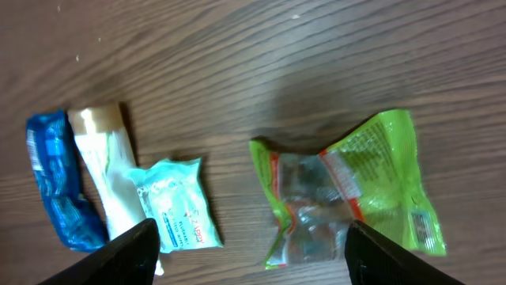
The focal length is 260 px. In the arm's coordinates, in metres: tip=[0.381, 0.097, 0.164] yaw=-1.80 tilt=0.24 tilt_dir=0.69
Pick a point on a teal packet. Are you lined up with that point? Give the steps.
Teal packet: pixel (168, 184)
Going straight down, the gripper lands at: (284, 127)
Offset right in the picture: about -0.113 m
Offset up in the picture: about -0.056 m
Picture right, in the arm's axes = (cos(yaw), sin(yaw)) = (cos(-1.80), sin(-1.80)) = (-0.227, -0.974)
Picture up, in the arm's axes = (-sin(yaw), cos(yaw)) = (0.974, -0.227)
Move = offset right * picture right + offset up * picture up = -0.113 * (-0.227, -0.974) + (-0.056) * (0.974, -0.227) = (-0.029, 0.123) m
New position = tip + move = (0.381, 0.097) + (-0.029, 0.123) = (0.352, 0.220) m
Length of the move = sqrt((-0.029)^2 + 0.123^2) = 0.126 m
Lined up (within 0.02 m)? 0.126 >= 0.02, so no
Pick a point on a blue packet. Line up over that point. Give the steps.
Blue packet: pixel (74, 218)
Going straight down, the gripper lands at: (284, 127)
Offset right in the picture: about -0.245 m
Offset up in the picture: about -0.116 m
Picture right, in the arm's axes = (cos(yaw), sin(yaw)) = (cos(-1.80), sin(-1.80)) = (-0.227, -0.974)
Picture up, in the arm's axes = (-sin(yaw), cos(yaw)) = (0.974, -0.227)
Move = offset right * picture right + offset up * picture up = -0.245 * (-0.227, -0.974) + (-0.116) * (0.974, -0.227) = (-0.057, 0.265) m
New position = tip + move = (0.381, 0.097) + (-0.057, 0.265) = (0.324, 0.362) m
Length of the move = sqrt((-0.057)^2 + 0.265^2) = 0.271 m
Lined up before the move (within 0.02 m)? 0.271 >= 0.02, so no
